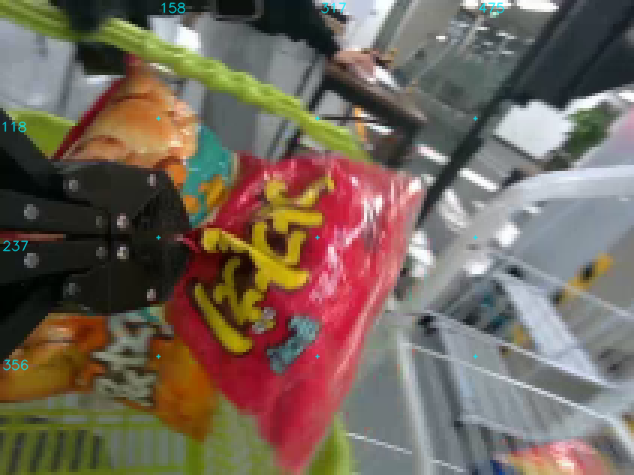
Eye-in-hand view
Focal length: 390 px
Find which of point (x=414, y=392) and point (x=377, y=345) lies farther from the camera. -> point (x=377, y=345)
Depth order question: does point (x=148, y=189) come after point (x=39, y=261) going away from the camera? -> yes
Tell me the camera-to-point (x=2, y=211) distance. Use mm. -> roughly 91 mm
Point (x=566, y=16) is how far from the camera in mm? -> roughly 1426 mm
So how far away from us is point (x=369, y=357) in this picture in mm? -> roughly 345 mm
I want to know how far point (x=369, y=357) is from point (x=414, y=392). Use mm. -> roughly 68 mm
